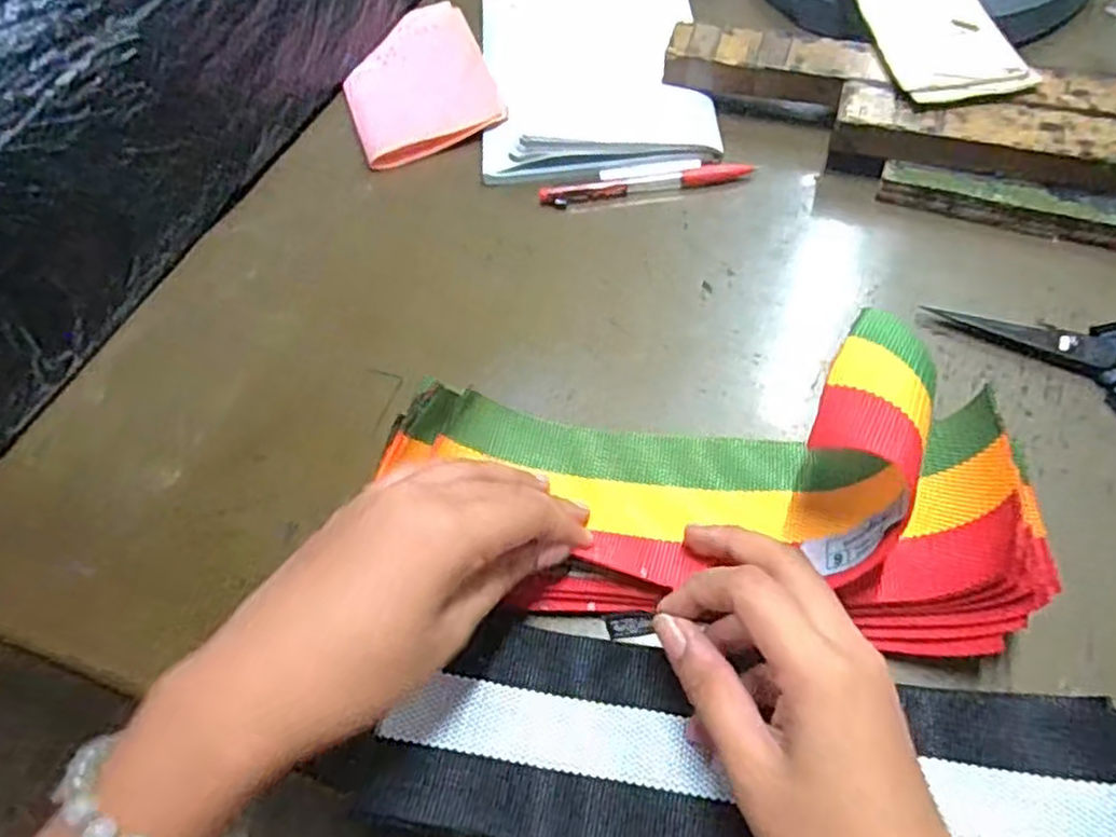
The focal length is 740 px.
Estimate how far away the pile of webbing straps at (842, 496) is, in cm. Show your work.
Edge pixels: (382, 453), (1047, 530)
Real span ~ 28.6 cm
Span in the image = sqrt((1047 - 382)**2 + (530 - 453)**2) = 669 px
Depth = focal length * real span / span in the image = 740 * 28.6 / 669 = 31.6 cm
